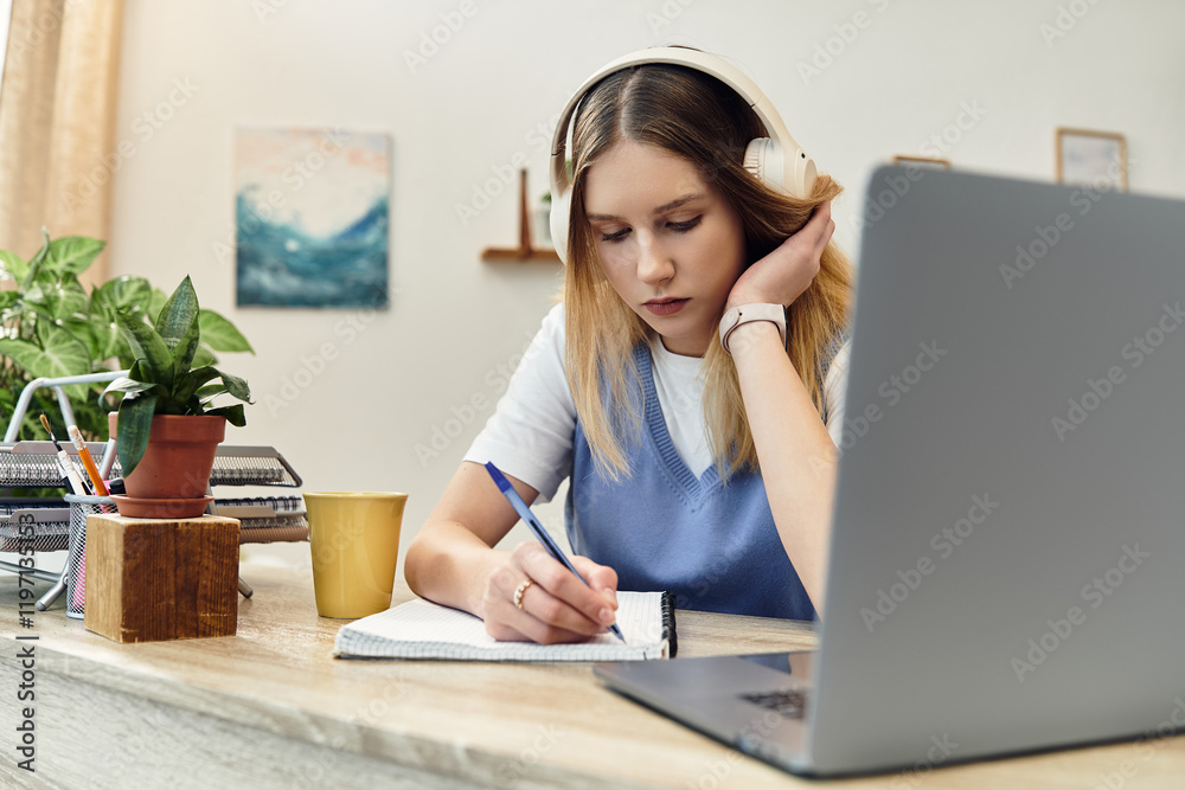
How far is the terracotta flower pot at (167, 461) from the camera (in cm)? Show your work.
Edge pixels: (109, 426), (225, 426)
Real size across the line of sight ≈ 9.2 cm
Size in the image = 225 − 109 = 116 px
Focal length ≈ 900 px
Distance from the camera = focal length × real size / size in the image = 900 × 9.2 / 116 = 71.4 cm
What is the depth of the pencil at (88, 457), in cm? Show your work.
Edge pixels: (70, 425), (104, 496)
Real size across the line of sight ≈ 6.8 cm
Size in the image = √((104 − 70)² + (496 − 425)²) = 79 px
Distance from the camera = focal length × real size / size in the image = 900 × 6.8 / 79 = 77.5 cm
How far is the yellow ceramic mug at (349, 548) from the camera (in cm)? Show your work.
Edge pixels: (355, 492), (355, 619)
Real size across the line of sight ≈ 11.6 cm
Size in the image = 619 − 492 = 127 px
Distance from the camera = focal length × real size / size in the image = 900 × 11.6 / 127 = 82.2 cm
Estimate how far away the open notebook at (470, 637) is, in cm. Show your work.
Edge pixels: (336, 635), (674, 624)
Real size across the line of sight ≈ 24.5 cm
Size in the image = √((674 − 336)² + (635 − 624)²) = 338 px
Distance from the camera = focal length × real size / size in the image = 900 × 24.5 / 338 = 65.2 cm
